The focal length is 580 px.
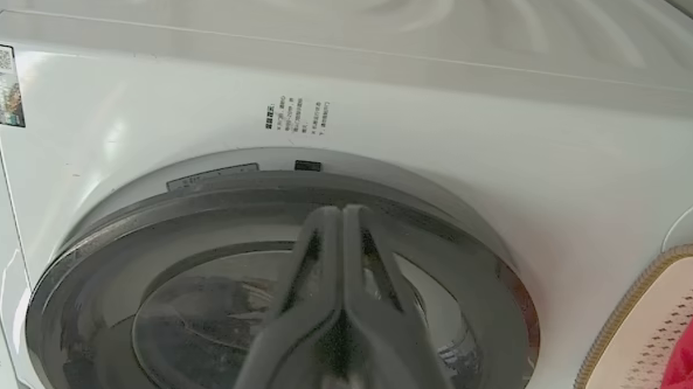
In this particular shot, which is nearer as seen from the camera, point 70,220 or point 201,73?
point 201,73

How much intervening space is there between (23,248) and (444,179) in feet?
1.26

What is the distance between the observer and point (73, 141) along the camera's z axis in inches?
17.83

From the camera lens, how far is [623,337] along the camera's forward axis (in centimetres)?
58.3

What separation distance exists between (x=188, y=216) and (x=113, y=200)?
90mm

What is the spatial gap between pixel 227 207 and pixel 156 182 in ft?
0.26

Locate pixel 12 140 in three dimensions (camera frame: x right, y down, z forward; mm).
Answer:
(-272, -44, 451)

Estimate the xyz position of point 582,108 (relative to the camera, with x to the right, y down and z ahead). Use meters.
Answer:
(0.189, -0.069, 0.464)

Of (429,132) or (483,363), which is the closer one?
(429,132)

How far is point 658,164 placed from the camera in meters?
0.48

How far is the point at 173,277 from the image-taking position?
0.51 m

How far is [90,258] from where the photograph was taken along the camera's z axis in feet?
1.49

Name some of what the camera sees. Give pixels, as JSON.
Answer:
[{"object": "washing machine", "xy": [396, 61]}]

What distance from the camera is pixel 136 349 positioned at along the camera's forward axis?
0.57 meters

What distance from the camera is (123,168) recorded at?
46.7cm

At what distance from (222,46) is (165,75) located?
53 mm

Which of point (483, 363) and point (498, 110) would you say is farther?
point (483, 363)

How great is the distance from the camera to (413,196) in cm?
46.4
